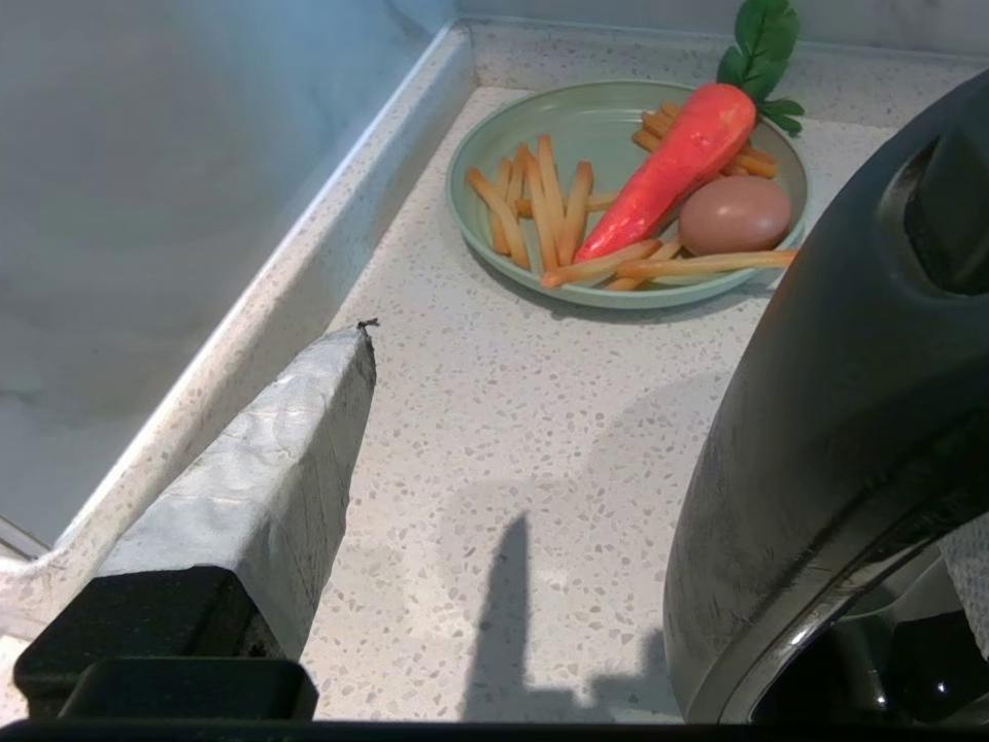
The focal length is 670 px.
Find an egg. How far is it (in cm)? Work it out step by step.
Location: (735, 220)
Opposite edges: (679, 218), (790, 210)
Span in pixels = sqrt((790 - 679)^2 + (218 - 210)^2) = 111 px
Physical span: about 5.6 cm
Distance from the camera = focal length * physical span / span in pixels = 670 * 5.6 / 111 = 33.8 cm
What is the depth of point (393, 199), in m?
0.386
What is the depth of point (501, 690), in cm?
22.7
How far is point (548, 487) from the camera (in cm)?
27.8
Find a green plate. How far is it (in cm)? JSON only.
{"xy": [588, 114], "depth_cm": 43.1}
